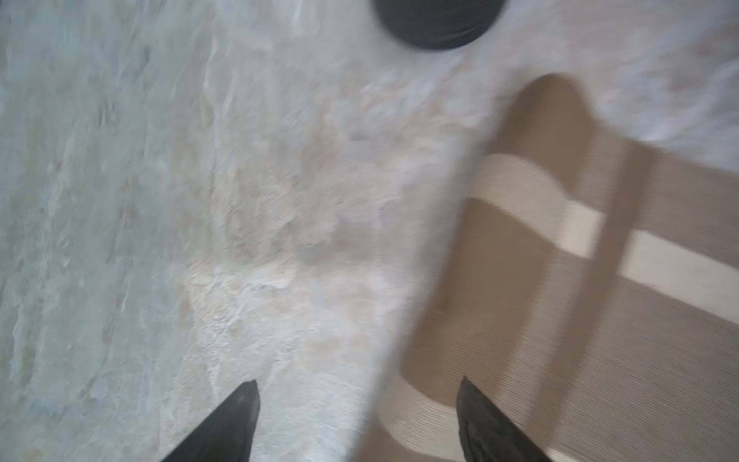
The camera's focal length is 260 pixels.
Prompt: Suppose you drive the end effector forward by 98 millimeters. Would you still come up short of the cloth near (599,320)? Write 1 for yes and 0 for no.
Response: 0

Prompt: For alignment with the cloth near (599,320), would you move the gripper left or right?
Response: right

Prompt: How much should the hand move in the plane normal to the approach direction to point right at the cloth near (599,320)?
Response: 165 millimeters right; 39 millimeters down

